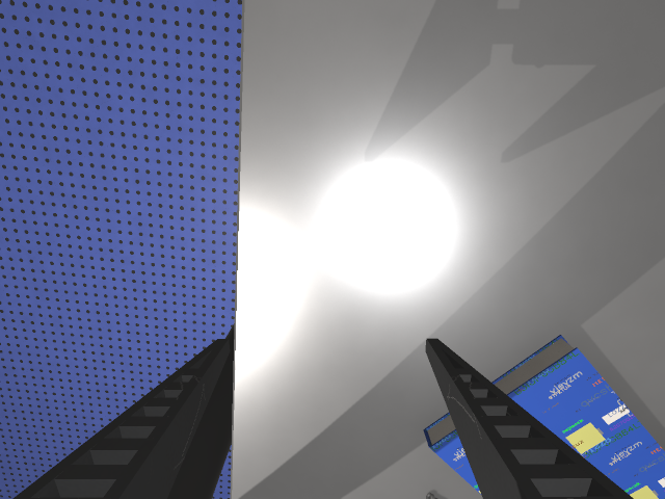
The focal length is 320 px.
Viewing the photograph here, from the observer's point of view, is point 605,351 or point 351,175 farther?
point 605,351

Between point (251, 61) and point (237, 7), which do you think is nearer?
point (251, 61)

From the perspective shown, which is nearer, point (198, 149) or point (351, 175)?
point (351, 175)

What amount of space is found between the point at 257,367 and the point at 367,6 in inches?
9.92

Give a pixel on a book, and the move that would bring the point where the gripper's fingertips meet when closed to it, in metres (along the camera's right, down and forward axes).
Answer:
(573,418), offset (0.183, 0.092, 0.124)

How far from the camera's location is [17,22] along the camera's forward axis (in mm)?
824

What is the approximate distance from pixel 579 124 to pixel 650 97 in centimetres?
4.2

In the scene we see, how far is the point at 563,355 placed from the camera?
0.747 feet

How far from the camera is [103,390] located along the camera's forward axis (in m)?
1.156

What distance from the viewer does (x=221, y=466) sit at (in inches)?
17.18

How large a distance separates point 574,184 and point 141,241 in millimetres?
1087

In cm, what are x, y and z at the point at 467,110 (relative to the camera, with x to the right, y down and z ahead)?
(8.2, -8.5, 19.5)

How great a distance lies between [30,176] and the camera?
0.937 m

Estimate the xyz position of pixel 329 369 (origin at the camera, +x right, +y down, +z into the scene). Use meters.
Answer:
(-0.002, 0.094, 0.249)

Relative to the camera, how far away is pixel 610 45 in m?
0.184

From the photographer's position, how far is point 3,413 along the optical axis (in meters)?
1.189

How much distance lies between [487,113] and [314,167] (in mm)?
112

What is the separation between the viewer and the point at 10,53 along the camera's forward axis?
0.845m
